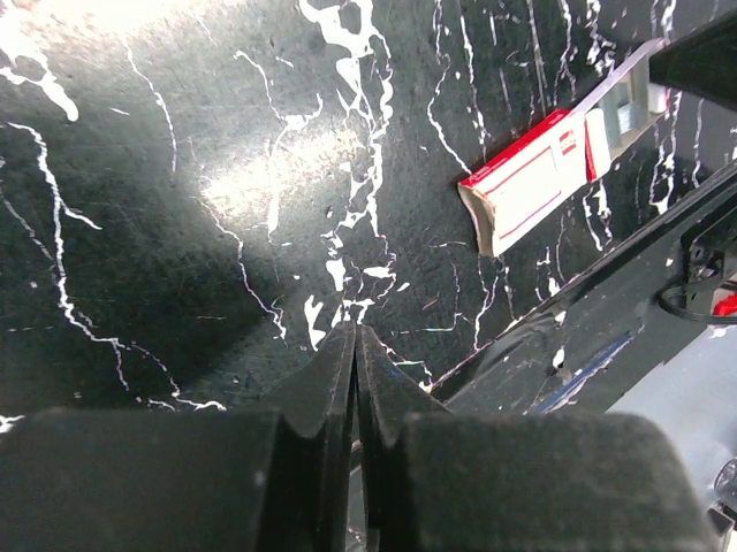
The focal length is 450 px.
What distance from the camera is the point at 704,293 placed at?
35.5 centimetres

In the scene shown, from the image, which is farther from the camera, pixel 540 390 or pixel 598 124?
pixel 540 390

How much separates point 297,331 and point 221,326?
0.103 feet

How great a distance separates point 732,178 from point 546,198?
0.221 meters

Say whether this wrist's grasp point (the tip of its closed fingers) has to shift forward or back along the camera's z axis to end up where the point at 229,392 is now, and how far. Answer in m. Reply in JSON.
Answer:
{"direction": "forward", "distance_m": 0.029}

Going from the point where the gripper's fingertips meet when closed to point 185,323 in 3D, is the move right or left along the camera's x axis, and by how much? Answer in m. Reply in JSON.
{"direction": "left", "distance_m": 0.060}

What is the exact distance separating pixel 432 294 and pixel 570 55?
13.0cm

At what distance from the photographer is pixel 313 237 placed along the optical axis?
175 millimetres

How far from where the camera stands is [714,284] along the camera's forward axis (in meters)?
0.359

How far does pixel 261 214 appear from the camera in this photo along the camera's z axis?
0.161m

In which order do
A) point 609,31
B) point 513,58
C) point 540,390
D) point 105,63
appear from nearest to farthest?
point 105,63 < point 513,58 < point 609,31 < point 540,390

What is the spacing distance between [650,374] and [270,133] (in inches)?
14.44

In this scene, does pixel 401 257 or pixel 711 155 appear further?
pixel 711 155

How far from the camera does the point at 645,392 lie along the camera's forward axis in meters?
0.374

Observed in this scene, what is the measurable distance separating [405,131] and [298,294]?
0.255ft

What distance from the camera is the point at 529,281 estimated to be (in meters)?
0.249

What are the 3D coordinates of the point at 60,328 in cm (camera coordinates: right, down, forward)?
(-9.4, 1.5, 14.1)

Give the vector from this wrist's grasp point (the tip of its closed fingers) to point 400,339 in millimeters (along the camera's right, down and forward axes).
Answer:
(21, 10, 65)

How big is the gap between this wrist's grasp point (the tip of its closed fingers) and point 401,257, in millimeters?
60

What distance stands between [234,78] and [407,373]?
0.108 meters

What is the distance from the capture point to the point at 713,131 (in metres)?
0.293

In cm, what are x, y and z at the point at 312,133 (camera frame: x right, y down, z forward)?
(-1.7, -5.2, 16.1)

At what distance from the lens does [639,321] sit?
1.084ft

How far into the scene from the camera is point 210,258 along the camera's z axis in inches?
6.18

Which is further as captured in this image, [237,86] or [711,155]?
[711,155]

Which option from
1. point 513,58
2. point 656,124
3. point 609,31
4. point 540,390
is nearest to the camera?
point 513,58

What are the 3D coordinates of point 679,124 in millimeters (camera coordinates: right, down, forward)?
(195, -95, 272)
